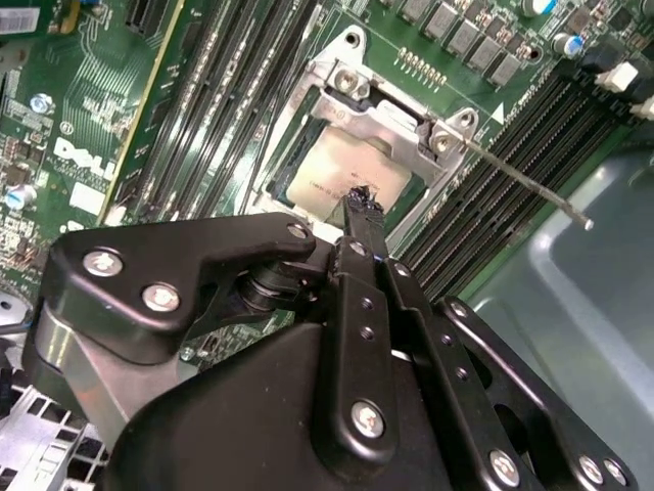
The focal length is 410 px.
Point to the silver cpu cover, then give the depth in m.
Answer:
(387,107), 0.153 m

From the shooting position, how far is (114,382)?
0.207 ft

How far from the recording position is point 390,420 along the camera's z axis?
6.5 cm

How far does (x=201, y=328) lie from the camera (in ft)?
0.321

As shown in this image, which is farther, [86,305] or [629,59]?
[629,59]

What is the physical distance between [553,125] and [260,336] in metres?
0.173

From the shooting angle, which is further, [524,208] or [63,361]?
[524,208]

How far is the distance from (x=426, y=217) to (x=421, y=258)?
22 mm

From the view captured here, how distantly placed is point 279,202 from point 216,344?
97 mm

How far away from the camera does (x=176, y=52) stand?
0.131m

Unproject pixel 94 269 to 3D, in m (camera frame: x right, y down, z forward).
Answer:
(-0.039, 0.004, 0.067)

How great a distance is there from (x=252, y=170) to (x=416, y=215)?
0.075m

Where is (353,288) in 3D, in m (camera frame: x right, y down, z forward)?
(0.007, 0.011, 0.097)

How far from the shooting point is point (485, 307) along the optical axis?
0.658 ft

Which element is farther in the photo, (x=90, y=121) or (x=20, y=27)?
(x=90, y=121)

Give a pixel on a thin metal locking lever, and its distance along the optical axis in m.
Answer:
(521, 179), 0.126 m

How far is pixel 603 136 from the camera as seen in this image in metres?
0.164

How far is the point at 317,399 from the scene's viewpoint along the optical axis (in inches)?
2.71

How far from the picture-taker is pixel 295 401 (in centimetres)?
6.8
